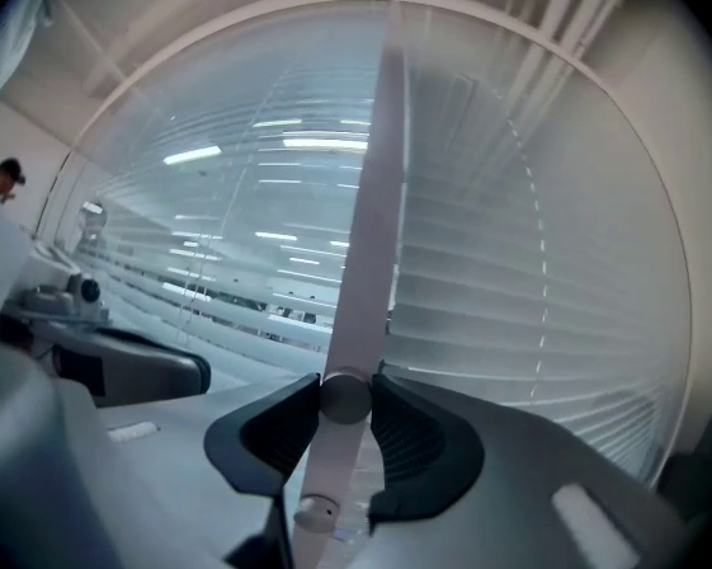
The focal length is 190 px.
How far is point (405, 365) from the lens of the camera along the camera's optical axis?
13.6cm

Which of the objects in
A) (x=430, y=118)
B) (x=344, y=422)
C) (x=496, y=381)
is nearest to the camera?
(x=344, y=422)

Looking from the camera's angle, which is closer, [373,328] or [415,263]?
[373,328]

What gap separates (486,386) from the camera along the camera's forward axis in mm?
132

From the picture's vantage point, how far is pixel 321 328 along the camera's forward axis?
0.507ft

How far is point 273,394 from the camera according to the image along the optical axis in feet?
0.233

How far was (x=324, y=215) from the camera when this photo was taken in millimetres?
169

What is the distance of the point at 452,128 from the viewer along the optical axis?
0.549 feet

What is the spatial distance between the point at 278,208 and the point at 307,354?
13.8 cm

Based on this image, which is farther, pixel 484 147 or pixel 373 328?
pixel 484 147

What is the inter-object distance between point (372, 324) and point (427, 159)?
0.537ft

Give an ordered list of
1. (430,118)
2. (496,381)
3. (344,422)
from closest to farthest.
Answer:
(344,422), (496,381), (430,118)

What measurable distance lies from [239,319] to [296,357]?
0.063 m

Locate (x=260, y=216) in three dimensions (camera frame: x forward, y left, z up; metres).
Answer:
(0.169, 0.093, 0.067)

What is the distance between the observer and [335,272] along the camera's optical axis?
0.539 ft

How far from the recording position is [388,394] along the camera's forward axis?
0.083 metres

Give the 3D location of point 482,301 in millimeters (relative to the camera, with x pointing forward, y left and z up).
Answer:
(143, -105, -14)

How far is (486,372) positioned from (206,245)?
0.963 feet

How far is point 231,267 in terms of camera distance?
0.166 m

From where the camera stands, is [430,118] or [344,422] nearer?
[344,422]

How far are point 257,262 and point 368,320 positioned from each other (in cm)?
12.2

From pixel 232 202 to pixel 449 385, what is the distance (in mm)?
267

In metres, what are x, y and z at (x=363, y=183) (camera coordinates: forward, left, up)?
(0.117, -0.005, 0.066)
